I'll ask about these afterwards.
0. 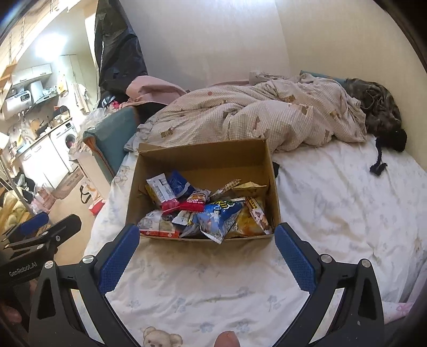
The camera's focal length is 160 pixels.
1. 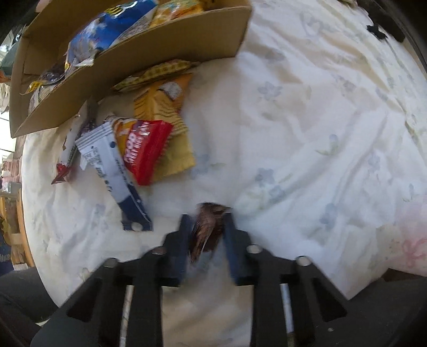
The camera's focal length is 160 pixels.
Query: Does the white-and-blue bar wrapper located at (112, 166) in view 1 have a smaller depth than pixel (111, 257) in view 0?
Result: No
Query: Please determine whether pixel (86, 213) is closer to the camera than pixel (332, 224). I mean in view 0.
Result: No
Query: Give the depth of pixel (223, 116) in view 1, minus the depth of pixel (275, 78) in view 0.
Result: -0.956 m
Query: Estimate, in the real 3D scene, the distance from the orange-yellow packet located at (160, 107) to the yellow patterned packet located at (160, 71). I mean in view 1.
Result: 0.045 m
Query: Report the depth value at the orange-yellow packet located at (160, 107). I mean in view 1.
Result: 0.112 m
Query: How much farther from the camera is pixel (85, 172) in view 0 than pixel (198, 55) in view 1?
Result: 0.768 m
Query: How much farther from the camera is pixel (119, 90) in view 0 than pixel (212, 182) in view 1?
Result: 0.750 m
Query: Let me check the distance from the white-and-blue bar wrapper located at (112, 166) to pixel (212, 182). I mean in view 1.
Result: 0.073 m
